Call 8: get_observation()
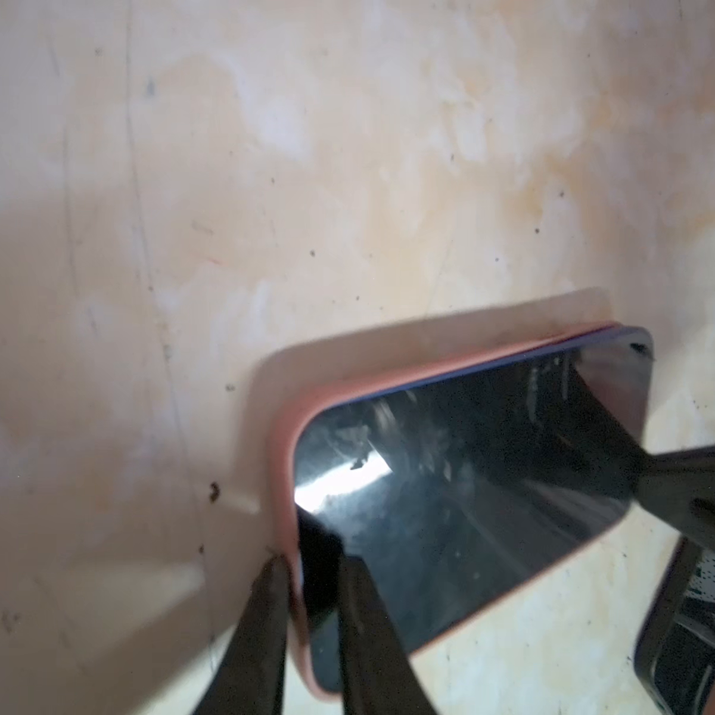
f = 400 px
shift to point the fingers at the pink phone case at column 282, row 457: 0.006 metres left, then 0.029 metres up
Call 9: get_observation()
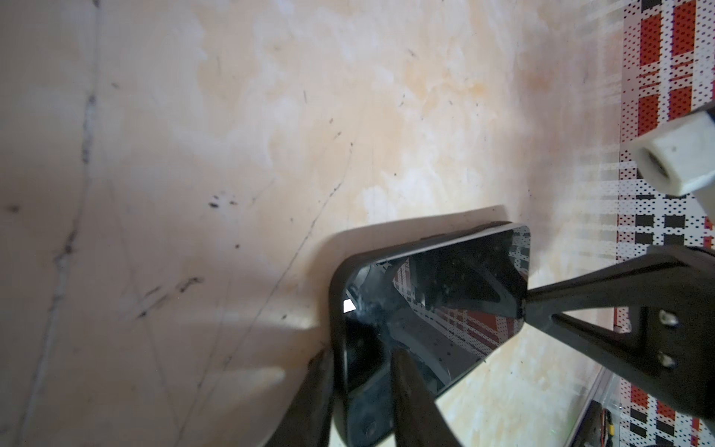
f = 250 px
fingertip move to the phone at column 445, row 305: 0.040 metres right, then 0.002 metres up, then 0.027 metres forward
